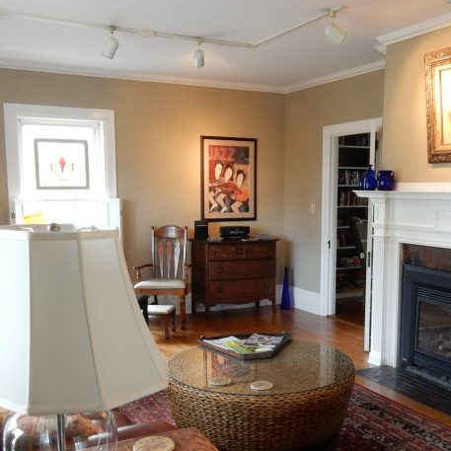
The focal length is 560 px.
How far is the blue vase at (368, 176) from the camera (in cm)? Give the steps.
Opposite edges: (369, 164), (369, 190)
Physical size ≈ 20.3 cm
Size in the image = 190 - 164 = 26 px
Distance = focal length × physical size / size in the image = 560 × 20.3 / 26 = 437.2 cm
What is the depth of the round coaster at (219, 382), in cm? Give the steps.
Opposite edges: (208, 381), (231, 381)
Physical size ≈ 11.5 cm
Size in the image = 231 - 208 = 23 px
Distance = focal length × physical size / size in the image = 560 × 11.5 / 23 = 280.0 cm
